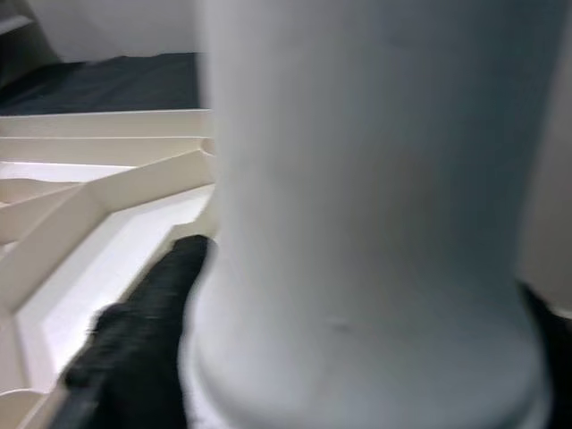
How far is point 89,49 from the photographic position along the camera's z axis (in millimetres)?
787

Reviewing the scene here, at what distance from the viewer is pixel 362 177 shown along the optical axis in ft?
0.231

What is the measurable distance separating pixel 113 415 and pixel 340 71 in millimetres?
66

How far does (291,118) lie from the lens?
0.242 ft

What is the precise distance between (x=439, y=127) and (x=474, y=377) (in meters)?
0.047

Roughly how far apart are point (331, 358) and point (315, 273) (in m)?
0.017

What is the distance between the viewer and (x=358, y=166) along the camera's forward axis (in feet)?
0.231

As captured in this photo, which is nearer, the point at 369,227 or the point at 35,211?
the point at 369,227

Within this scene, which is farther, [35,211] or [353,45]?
[35,211]

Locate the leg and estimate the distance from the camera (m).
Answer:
(357, 223), 0.070 m

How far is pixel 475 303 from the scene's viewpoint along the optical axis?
61 mm

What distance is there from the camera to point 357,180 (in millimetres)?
70

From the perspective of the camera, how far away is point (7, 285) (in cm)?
24.2

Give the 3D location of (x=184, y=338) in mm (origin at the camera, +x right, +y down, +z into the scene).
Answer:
(-18, 21, 61)

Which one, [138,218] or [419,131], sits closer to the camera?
[419,131]

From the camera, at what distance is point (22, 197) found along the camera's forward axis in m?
0.347

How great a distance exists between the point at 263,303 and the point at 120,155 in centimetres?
35.3

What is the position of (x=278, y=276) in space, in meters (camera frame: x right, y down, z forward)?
(-0.002, 0.012, 0.066)
